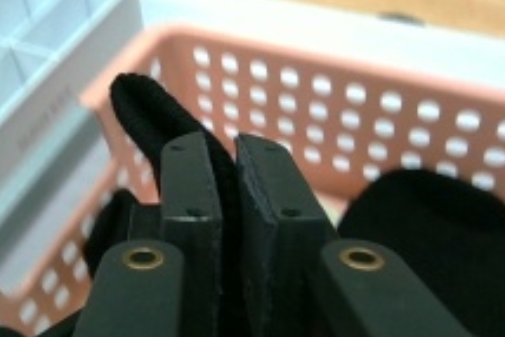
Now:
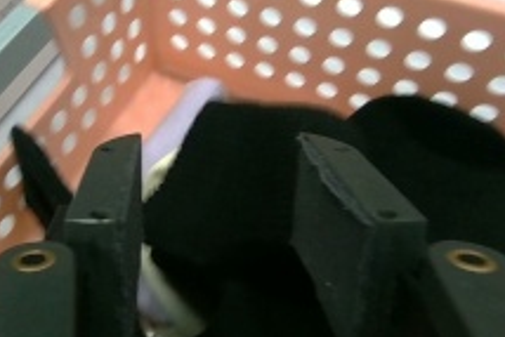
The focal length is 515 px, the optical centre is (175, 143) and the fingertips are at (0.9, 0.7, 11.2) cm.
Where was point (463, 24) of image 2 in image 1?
[454, 105]
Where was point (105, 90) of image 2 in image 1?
[144, 171]
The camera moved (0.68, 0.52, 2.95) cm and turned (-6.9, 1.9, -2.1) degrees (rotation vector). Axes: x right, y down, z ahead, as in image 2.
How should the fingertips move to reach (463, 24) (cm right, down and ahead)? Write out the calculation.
Same point in image 1: (454, 105)
Lens distortion: small
With the camera's turn undone = (454, 105) rotated by (6.9, -1.9, 2.1) degrees = (439, 53)
Disparity in y = 53 - 24 = 29 px
Pixels from centre = 53 - 143 = -90 px
Depth = (focal length * move down - pixels from centre * move ahead) / disparity = (515 * 0.52 - (-90) * 2.95) / 29 = (267.8 - (-265.5)) / 29 = 533.3 / 29 = 18.4 cm
Right of the camera = (x - centre x) * depth / focal length = (463 - 175) * 18.4 / 515 = 10.3 cm
Down from the camera = (y - centre y) * depth / focal length = (24 - 143) * 18.4 / 515 = -4.3 cm
From the fingertips = (right, down, depth) - fingertips = (10.3, -4.3, 18.4) - (0.9, 0.7, 11.2) = (9.4, -5.0, 7.2) cm
Between the fingers? no
